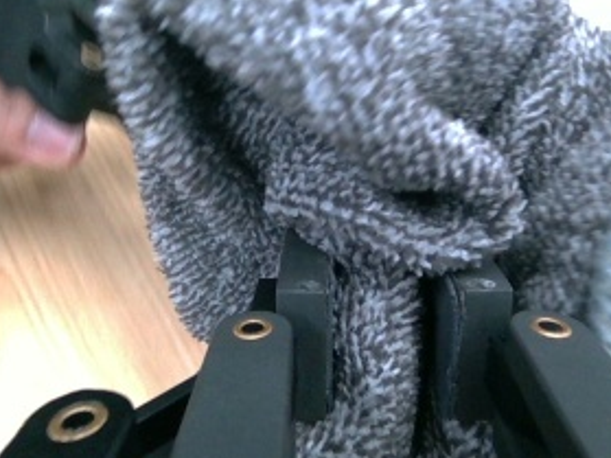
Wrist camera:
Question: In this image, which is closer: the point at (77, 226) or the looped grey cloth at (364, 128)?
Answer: The looped grey cloth at (364, 128) is nearer.

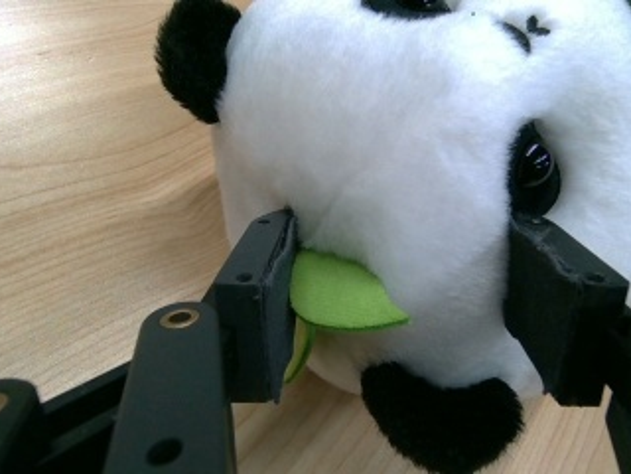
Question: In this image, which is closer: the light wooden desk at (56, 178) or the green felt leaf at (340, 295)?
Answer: The green felt leaf is nearer.

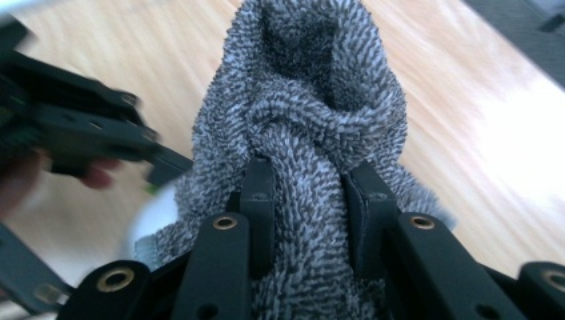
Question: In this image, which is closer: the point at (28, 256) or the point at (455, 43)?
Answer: The point at (28, 256) is nearer.

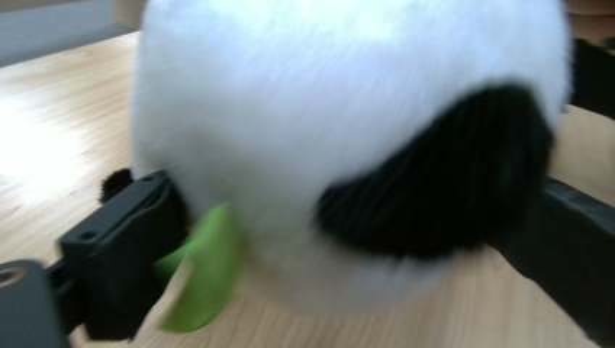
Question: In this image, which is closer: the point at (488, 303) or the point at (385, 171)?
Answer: The point at (385, 171) is nearer.

